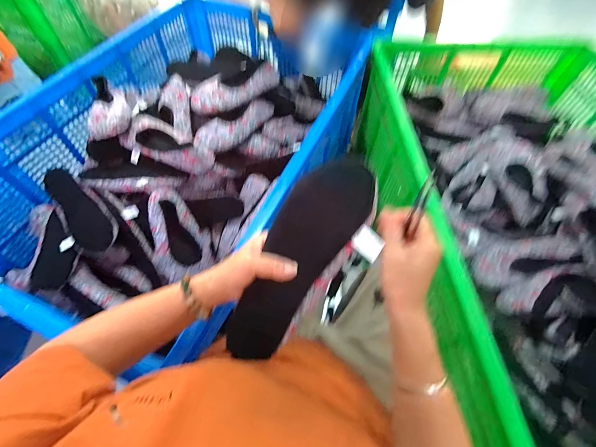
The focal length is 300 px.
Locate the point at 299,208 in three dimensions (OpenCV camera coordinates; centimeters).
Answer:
(0.2, -1.7, 34.3)

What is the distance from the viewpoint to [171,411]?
0.220 metres

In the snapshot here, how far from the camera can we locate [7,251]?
29.84 inches

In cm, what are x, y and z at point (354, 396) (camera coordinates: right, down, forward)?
(7.2, 22.2, 38.4)

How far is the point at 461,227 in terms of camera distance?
0.807 m

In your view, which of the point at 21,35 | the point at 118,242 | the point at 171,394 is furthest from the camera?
the point at 21,35

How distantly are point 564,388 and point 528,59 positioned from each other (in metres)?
0.941

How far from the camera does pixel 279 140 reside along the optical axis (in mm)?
843

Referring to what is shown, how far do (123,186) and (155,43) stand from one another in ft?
1.750

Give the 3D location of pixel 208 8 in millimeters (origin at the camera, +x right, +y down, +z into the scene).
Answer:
(-308, -745, 1034)

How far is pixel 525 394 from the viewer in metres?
0.631

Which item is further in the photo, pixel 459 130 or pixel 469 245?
pixel 459 130

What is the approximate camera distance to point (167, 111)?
0.825m

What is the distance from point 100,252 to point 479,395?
804 millimetres

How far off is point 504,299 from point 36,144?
1182 mm

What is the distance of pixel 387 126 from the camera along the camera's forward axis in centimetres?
78.3

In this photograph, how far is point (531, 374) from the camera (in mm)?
639

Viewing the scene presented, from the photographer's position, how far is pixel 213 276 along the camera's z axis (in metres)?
0.359

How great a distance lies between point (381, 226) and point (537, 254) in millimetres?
627

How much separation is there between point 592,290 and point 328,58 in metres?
1.219

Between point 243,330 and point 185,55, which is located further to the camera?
point 185,55

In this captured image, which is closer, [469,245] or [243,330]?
[243,330]

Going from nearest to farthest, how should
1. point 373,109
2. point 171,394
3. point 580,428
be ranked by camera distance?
point 171,394, point 580,428, point 373,109
